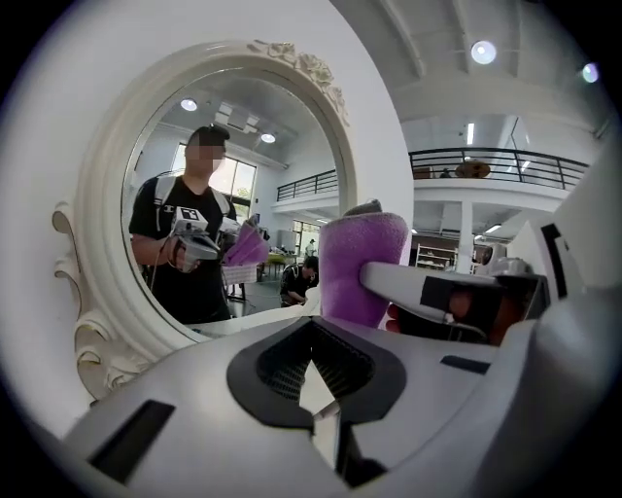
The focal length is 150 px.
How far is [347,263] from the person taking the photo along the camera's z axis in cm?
13.7

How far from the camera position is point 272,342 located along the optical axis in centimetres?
7.0

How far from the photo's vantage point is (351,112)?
33.1 centimetres

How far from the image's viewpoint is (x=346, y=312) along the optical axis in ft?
0.426

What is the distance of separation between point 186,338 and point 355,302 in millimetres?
238

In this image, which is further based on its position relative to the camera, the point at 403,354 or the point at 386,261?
the point at 386,261

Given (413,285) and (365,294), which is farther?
(365,294)

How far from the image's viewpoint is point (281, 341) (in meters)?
0.073

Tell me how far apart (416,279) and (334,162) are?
0.403m

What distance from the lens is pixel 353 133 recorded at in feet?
1.144

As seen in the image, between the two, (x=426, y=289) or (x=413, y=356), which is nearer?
(x=413, y=356)

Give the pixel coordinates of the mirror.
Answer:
[195, 205]

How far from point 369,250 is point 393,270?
1.35 inches

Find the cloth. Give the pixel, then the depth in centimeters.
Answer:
(357,266), 13.4 centimeters

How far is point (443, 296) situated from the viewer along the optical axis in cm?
6.8

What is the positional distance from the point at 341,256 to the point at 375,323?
0.246 ft

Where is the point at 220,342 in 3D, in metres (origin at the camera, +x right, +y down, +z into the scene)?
(-0.050, 0.054, 0.067)

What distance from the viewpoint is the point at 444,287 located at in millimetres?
68

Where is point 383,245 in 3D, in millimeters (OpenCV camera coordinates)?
(68, -1, 126)
